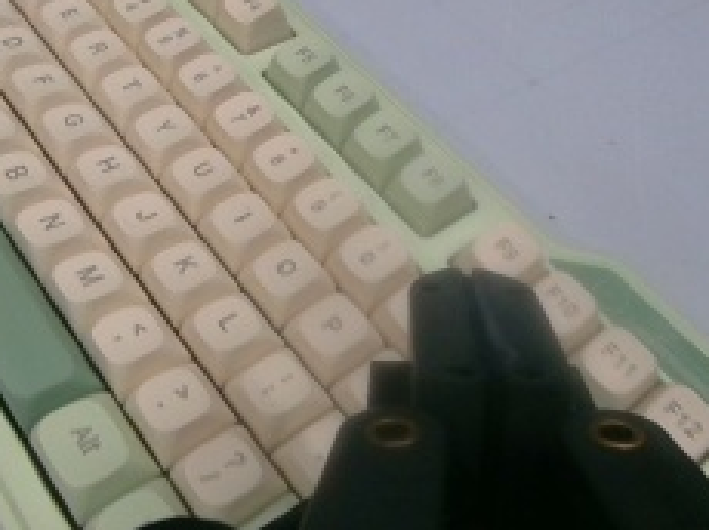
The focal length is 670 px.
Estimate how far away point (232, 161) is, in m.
0.18
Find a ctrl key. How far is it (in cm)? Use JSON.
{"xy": [97, 463], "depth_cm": 13.1}
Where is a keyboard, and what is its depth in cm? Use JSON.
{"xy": [146, 198], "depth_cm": 16.6}
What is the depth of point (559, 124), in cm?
25.9
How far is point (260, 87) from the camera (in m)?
0.20
